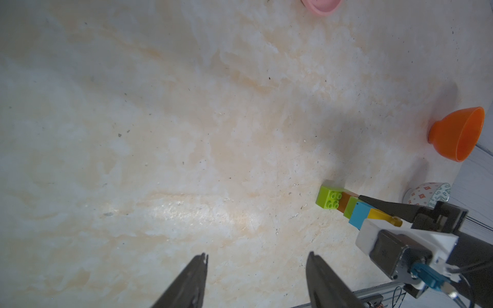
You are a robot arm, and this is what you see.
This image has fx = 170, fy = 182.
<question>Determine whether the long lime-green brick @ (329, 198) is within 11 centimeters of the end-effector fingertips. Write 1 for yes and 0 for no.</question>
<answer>0</answer>
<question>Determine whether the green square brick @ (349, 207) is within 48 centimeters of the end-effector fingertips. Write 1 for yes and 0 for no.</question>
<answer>1</answer>
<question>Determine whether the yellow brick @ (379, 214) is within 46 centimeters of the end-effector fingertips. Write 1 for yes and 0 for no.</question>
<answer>1</answer>
